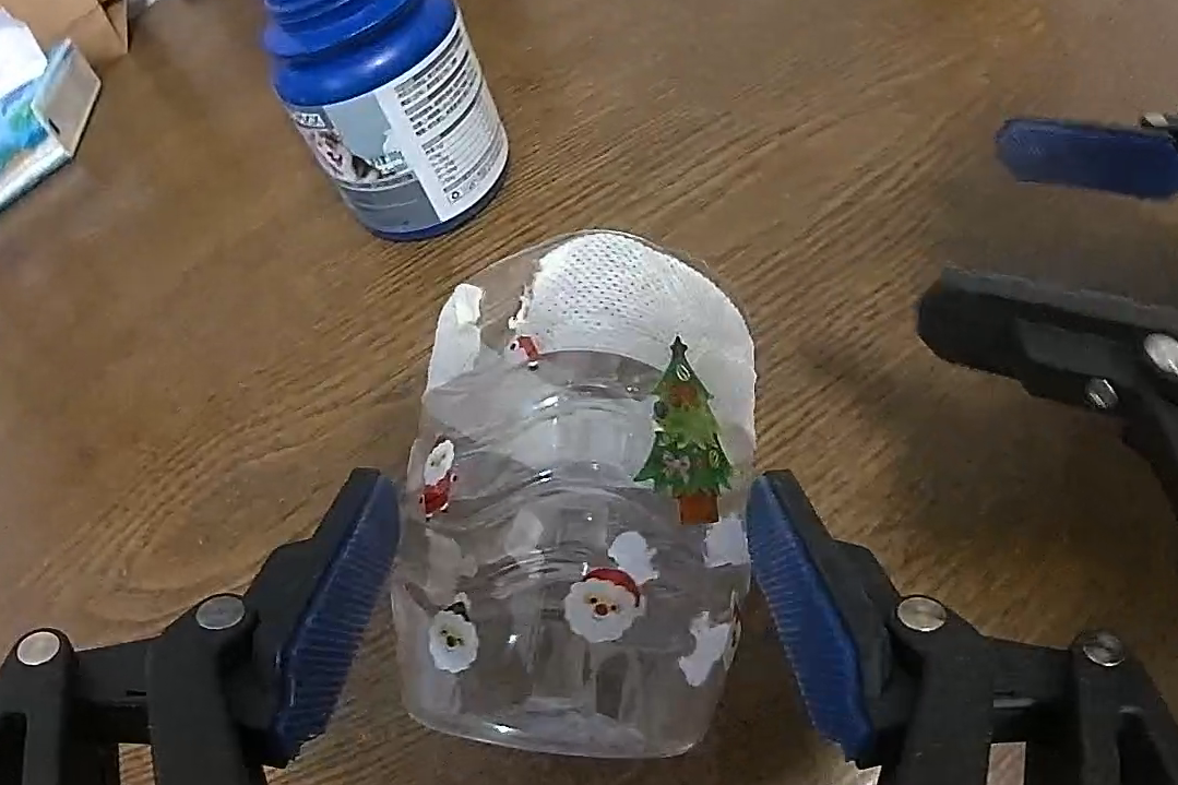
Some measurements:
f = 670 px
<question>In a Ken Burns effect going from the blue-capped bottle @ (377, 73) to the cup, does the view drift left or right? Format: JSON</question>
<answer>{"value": "right"}</answer>
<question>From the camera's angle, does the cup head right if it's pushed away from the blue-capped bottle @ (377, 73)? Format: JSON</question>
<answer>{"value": "yes"}</answer>
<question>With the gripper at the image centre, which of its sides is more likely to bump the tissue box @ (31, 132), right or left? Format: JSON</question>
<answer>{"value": "left"}</answer>
